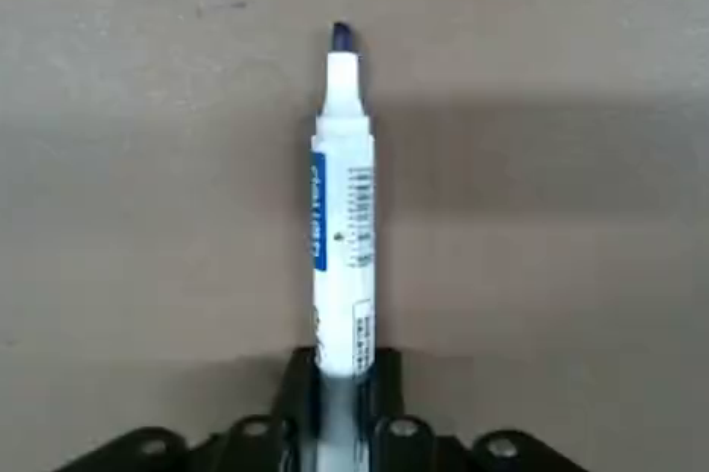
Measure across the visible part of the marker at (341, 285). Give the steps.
Real size ≈ 1.4 cm
Opposite edges: (315, 285), (374, 285)
Size in pixels = 374 - 315 = 59 px
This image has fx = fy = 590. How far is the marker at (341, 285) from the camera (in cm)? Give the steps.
Depth = focal length · real size / size in pixels = 590 · 1.4 / 59 = 14.0 cm
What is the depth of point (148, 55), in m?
0.144
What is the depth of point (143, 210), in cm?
14.9
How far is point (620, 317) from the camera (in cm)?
15.5
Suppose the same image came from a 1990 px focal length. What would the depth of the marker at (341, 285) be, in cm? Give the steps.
Depth = focal length · real size / size in pixels = 1990 · 1.4 / 59 = 47.2 cm
